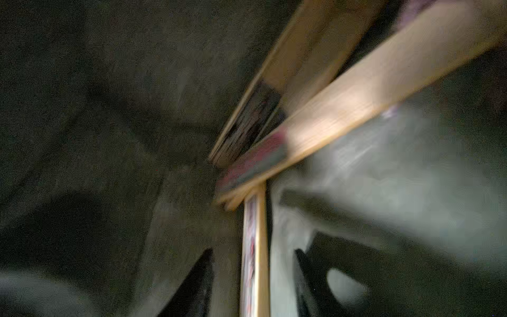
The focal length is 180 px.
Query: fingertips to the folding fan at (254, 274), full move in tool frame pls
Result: Right by 0.1 cm / down by 4.7 cm / forward by 2.1 cm
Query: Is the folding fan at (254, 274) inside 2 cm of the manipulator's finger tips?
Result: No
